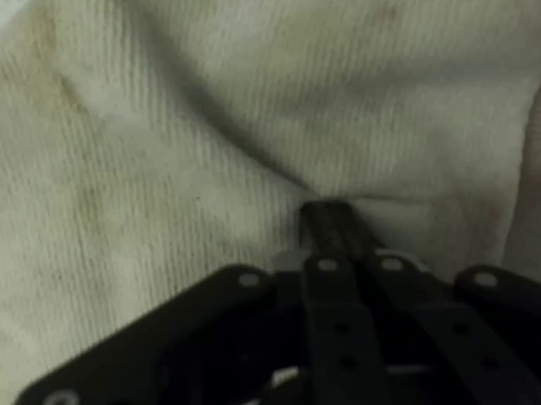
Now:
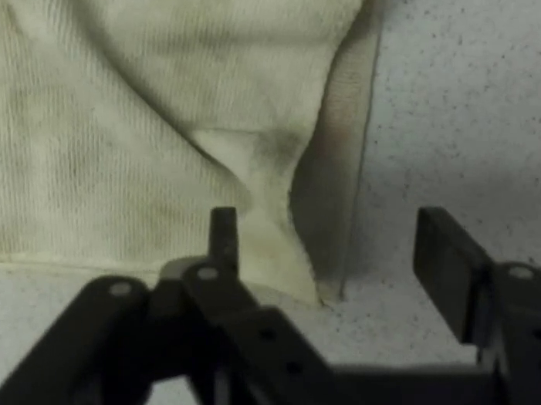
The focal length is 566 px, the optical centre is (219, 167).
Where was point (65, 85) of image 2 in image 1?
[155, 174]
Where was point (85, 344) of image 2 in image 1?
on the gripper
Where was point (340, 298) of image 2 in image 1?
out of view
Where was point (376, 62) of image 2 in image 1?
out of view
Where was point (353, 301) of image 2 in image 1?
out of view
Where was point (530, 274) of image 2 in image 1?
on the gripper
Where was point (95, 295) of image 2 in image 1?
on the gripper
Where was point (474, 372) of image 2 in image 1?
on the gripper
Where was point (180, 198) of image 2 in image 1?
hidden
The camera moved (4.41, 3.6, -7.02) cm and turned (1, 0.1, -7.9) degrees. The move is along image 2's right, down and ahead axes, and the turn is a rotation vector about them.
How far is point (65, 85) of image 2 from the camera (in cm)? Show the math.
Same point in image 1: (155, 174)
Lens distortion: small
Without the rotation = (155, 174) rotated by (-1, -0.1, 7.9) degrees = (153, 175)
Parallax in y = 175 - 85 = 90 px
Pixels from centre = 175 - 167 = 8 px
Depth = (focal length · move down - pixels from centre · move ahead) / parallax = (566 · 3.6 - 8 · (-7.02)) / 90 = (2037.6 - (-56.16)) / 90 = 2093.76 / 90 = 23.3 cm
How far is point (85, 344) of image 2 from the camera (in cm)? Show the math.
Same point in image 1: it moves with the camera, so can't triangulate
Depth by eye ≈ 10.0 cm
